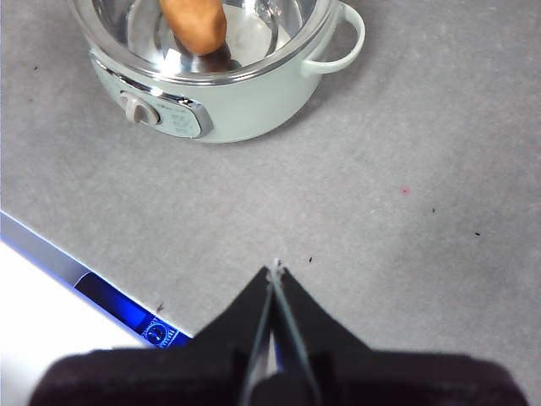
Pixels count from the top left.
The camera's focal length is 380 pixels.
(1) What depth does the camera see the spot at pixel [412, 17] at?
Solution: About 19.2 inches.
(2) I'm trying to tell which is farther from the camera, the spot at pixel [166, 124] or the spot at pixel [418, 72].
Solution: The spot at pixel [418, 72].
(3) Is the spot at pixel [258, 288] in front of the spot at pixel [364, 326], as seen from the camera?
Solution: Yes.
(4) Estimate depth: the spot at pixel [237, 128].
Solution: About 15.0 inches.
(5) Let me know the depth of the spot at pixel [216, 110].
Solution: About 13.4 inches.
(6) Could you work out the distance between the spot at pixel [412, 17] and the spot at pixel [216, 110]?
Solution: About 12.2 inches.
